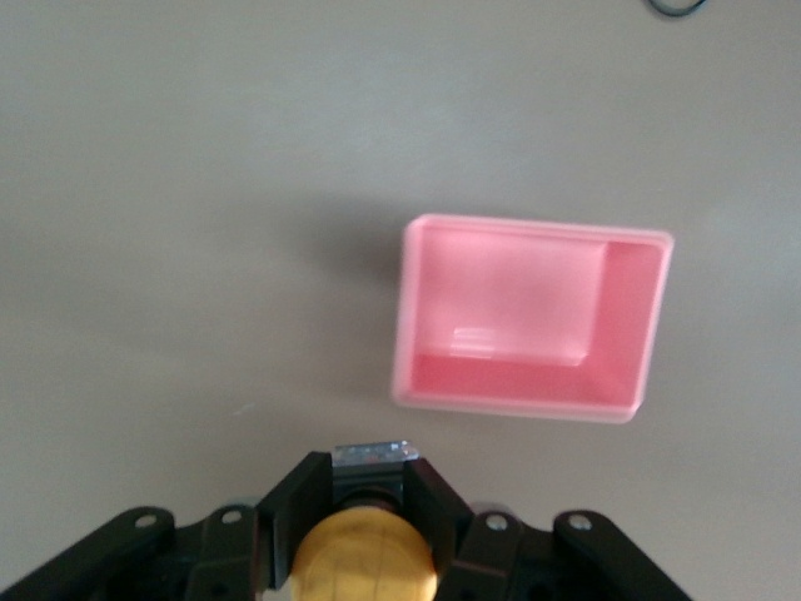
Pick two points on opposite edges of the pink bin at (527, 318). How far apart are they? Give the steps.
True span ~ 15.0 cm
Edges: (400, 308), (654, 328)
Span in pixels = sqrt((654 - 400)**2 + (328 - 308)**2) = 255 px
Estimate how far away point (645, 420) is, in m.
0.364
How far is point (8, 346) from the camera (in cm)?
36.1
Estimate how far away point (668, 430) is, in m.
0.365
